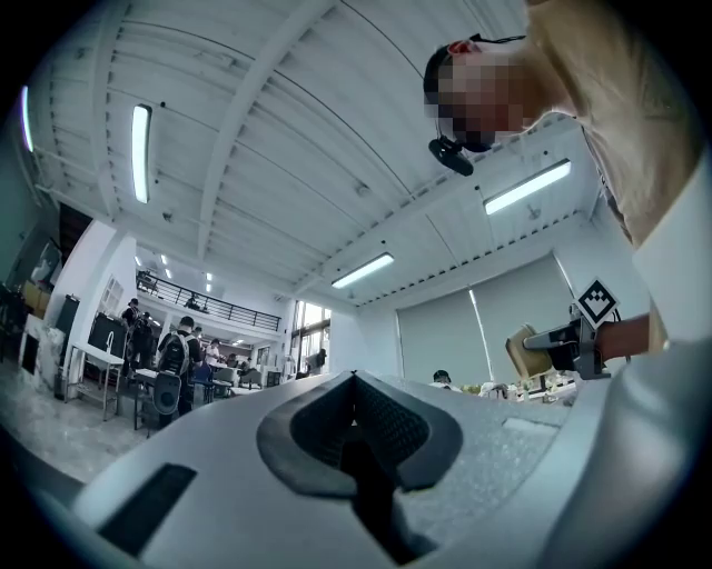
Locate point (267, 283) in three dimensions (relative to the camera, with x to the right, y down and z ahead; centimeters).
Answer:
(-170.1, -4.9, 302.4)

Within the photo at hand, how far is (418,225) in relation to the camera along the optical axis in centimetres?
215.0

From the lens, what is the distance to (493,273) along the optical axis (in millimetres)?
2607

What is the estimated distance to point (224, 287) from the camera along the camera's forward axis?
4.117 meters

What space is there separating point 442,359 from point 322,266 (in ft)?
9.835

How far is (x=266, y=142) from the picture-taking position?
3.818 ft

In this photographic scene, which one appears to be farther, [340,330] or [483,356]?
[340,330]

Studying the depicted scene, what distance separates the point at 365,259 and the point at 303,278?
1.315 metres

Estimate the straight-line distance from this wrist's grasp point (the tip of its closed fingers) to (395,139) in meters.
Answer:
1.814

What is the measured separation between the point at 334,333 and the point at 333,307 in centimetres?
122.2

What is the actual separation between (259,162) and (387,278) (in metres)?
2.812

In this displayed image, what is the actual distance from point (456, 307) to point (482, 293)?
0.579m

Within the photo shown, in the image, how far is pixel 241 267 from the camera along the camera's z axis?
2.744 metres

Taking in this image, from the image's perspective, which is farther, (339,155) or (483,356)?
(483,356)

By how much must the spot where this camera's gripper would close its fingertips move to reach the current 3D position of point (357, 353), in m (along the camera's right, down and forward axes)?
(0.031, 1.694, 4.069)

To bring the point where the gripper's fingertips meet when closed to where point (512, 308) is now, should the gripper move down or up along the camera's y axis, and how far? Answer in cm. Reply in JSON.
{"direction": "down", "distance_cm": 35.4}

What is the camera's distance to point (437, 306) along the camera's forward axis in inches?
134.75

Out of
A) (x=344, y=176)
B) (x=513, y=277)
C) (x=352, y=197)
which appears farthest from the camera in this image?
(x=513, y=277)

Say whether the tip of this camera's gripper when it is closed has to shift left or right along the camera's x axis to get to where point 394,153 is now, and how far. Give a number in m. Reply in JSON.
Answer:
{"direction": "right", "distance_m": 0.356}

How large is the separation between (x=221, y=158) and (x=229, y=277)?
2.165 m

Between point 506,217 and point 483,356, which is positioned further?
point 483,356

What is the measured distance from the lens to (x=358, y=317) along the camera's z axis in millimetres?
4486

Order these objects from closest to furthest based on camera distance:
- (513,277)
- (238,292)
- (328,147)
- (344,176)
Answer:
(328,147)
(344,176)
(513,277)
(238,292)

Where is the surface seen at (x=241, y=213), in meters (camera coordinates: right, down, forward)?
(-1.464, -0.935, 1.827)

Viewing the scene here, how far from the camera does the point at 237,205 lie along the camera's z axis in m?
1.717

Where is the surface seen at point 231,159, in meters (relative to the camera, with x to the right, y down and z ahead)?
(-1.252, -1.286, 1.229)

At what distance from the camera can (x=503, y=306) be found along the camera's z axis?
257.5cm
